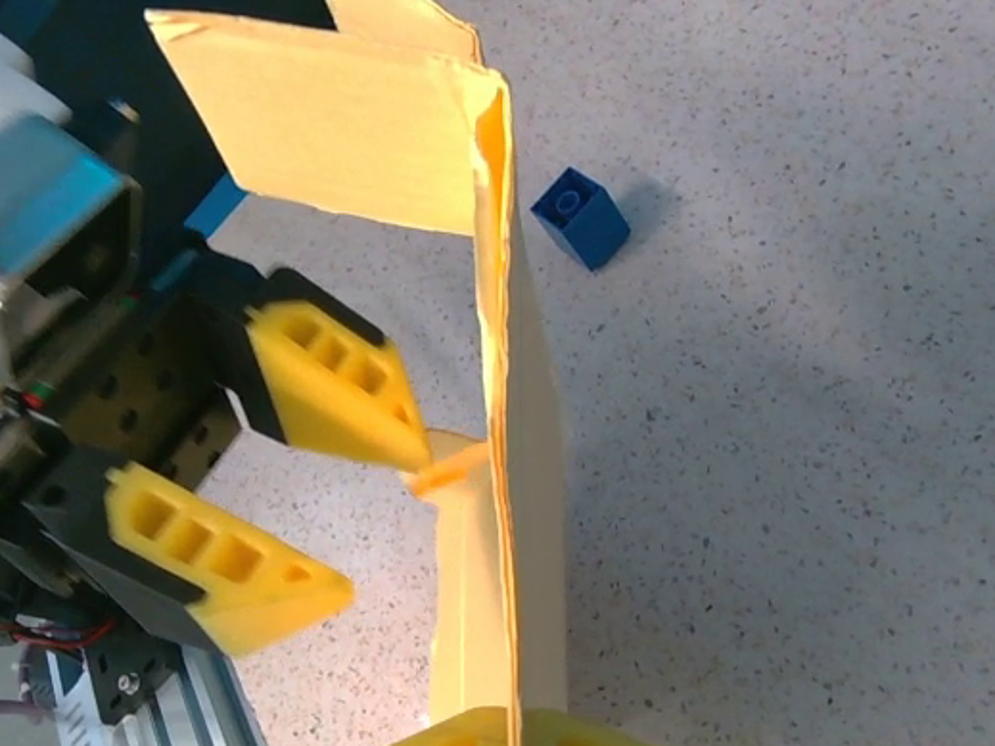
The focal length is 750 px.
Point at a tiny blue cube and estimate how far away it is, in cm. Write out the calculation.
Location: (579, 215)
Endpoints: (551, 187), (616, 252)
Apparent span = sqrt((616 - 551)^2 + (252 - 187)^2) = 92 px
Physical span ≈ 5.0 cm
Distance = focal length * physical span / apparent span = 750 * 5.0 / 92 = 40.8 cm
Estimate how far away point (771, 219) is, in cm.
37.8
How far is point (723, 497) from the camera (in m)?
0.339
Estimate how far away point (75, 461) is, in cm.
18.3
